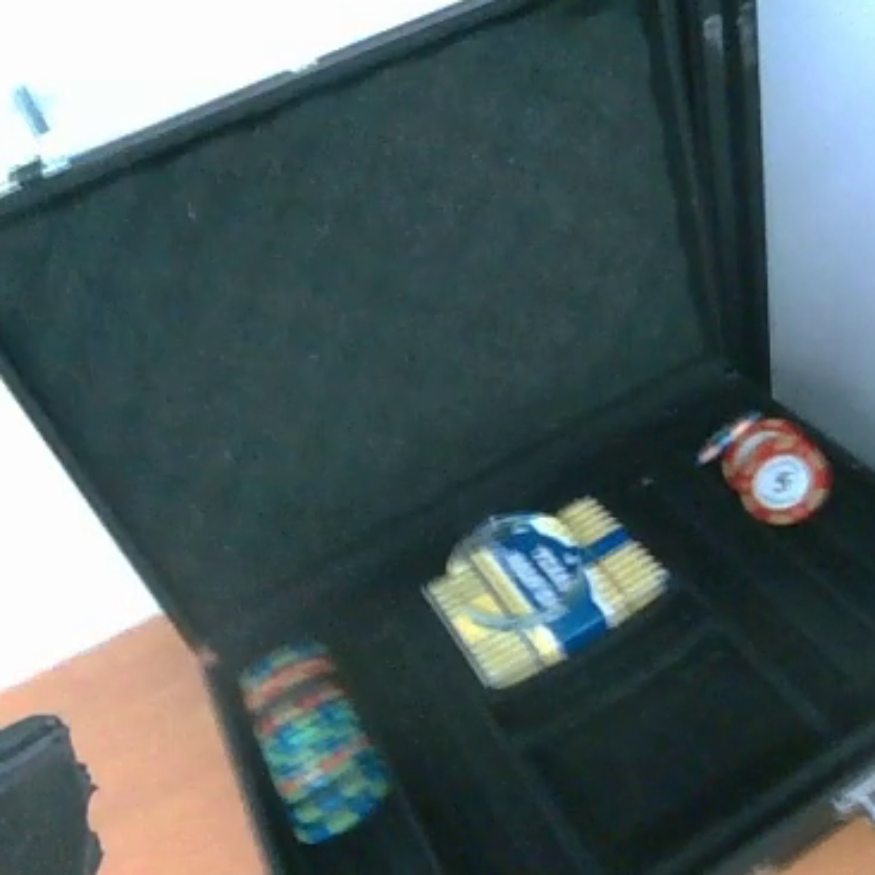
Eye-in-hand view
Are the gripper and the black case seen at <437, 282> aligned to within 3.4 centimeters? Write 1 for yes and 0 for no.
0
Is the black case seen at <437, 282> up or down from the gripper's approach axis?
Down.
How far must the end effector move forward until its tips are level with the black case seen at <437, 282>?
31.7 centimeters forward.
